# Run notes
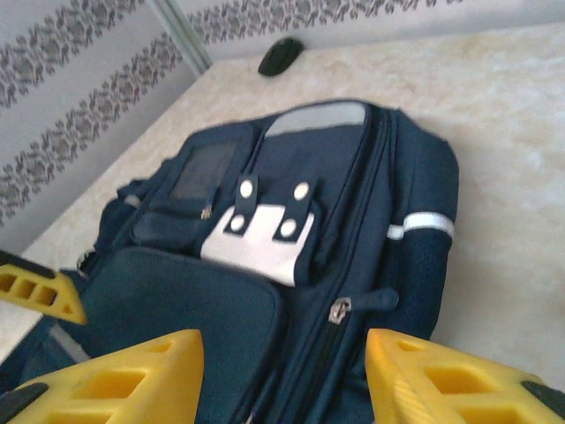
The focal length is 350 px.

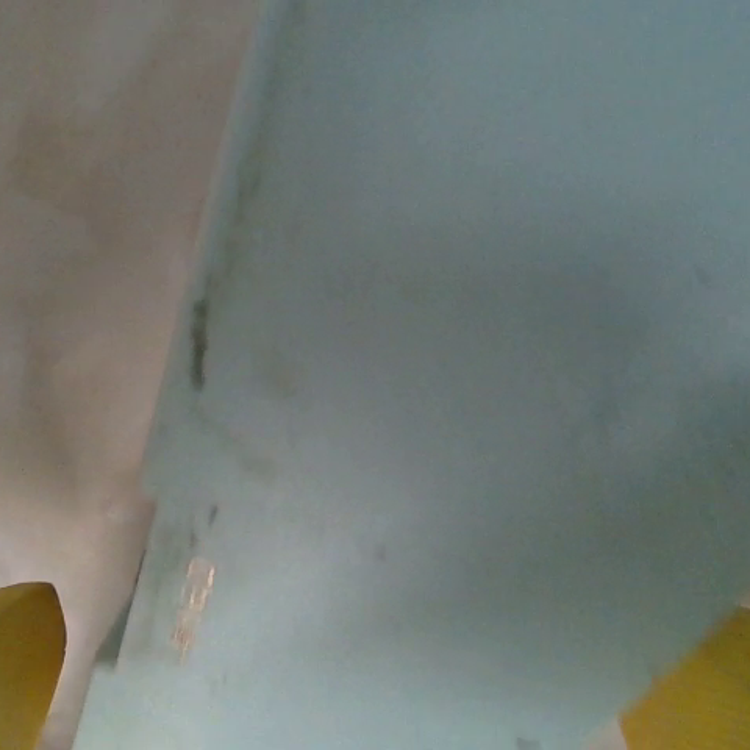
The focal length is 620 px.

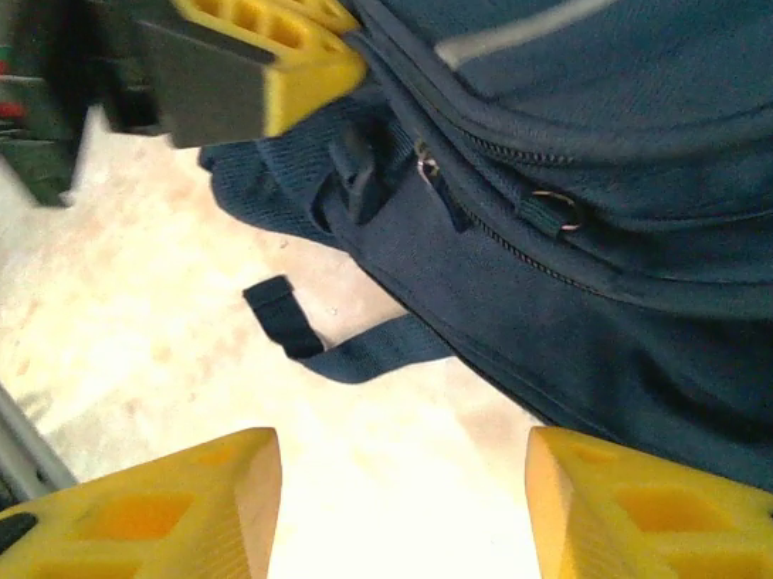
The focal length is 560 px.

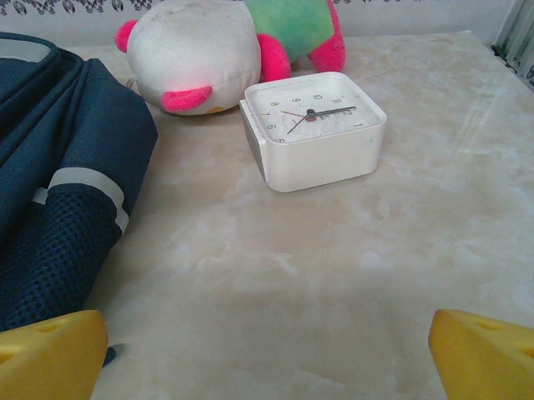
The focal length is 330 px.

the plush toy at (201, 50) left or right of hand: left
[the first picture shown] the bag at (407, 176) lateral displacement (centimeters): right 9.5
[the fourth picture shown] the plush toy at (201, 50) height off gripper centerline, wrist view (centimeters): up 6.9
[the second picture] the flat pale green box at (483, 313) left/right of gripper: right
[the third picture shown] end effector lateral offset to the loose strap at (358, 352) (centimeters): left 2.1
